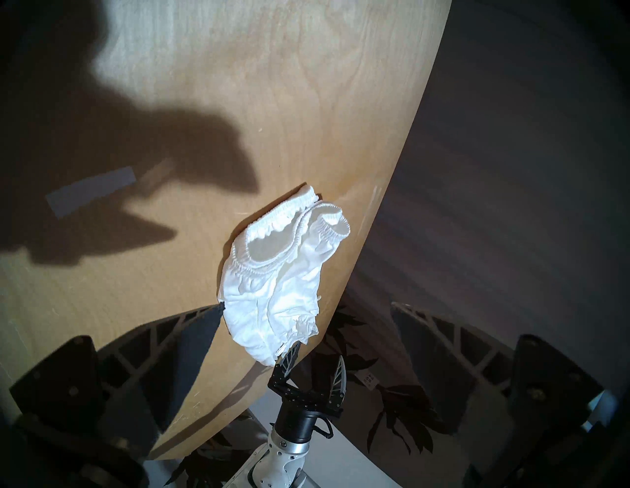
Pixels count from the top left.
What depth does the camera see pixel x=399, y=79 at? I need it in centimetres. 23.2 cm
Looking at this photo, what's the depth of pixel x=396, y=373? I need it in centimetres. 127.1 cm
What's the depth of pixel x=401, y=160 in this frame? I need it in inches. 35.0 in
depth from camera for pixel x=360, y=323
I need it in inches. 56.6 in
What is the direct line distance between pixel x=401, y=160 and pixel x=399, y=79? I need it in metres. 0.717 m
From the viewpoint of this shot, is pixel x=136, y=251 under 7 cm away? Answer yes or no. no
